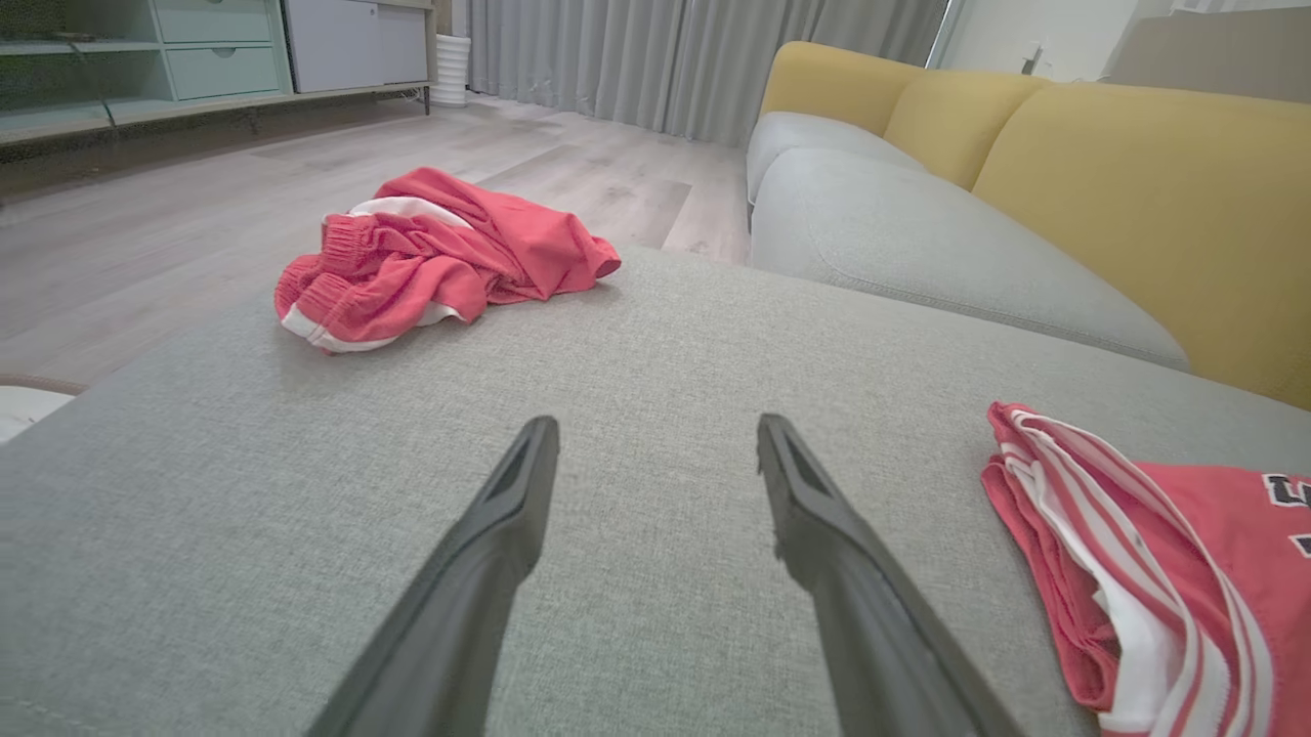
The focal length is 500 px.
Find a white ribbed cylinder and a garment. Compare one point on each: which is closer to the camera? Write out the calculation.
White ribbed cylinder: pixel (453, 44), depth ≈ 273.0 cm
Garment: pixel (448, 249), depth ≈ 31.2 cm
Depths: 31.2 < 273.0
Closer to the camera: garment
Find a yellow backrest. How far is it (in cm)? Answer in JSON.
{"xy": [1153, 177], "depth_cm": 84.0}
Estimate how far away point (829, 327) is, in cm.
38.0
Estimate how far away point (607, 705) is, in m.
0.165
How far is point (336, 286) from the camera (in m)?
0.248
